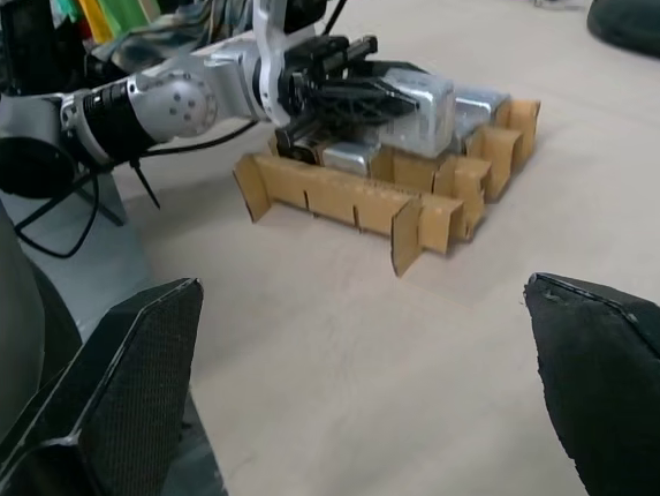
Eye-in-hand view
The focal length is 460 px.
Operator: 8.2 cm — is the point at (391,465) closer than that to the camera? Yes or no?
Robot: No.
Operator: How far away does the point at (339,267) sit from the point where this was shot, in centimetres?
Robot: 30.7 cm.
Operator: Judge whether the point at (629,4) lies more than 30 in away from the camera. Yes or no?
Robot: No.
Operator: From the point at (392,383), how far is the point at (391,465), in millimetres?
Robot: 42 mm.
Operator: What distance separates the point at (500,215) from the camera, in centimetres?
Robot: 31.3 cm.
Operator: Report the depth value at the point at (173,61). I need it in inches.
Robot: 14.8 in.
